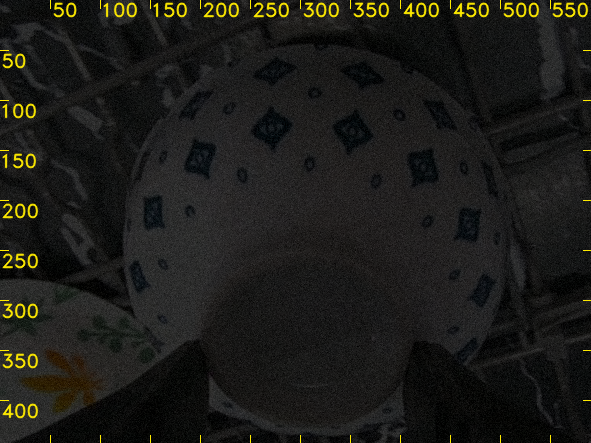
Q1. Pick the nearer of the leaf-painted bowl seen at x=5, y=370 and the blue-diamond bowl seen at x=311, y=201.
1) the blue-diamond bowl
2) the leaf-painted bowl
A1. 1)

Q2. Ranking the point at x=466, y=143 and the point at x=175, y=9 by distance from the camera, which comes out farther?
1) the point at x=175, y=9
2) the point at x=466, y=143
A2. 1)

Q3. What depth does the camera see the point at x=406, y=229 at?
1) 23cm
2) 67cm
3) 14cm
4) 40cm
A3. 3)

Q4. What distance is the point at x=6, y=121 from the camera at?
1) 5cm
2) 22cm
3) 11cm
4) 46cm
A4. 2)

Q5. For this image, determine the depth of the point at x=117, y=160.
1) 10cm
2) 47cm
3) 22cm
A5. 3)

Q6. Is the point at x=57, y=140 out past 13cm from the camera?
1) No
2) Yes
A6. 2)

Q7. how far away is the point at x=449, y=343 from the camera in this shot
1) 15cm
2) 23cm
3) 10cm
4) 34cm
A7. 1)

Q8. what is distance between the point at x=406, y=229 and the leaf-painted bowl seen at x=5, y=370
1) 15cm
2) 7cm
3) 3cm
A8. 1)

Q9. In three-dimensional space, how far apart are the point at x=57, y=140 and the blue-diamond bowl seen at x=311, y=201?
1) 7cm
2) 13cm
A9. 2)

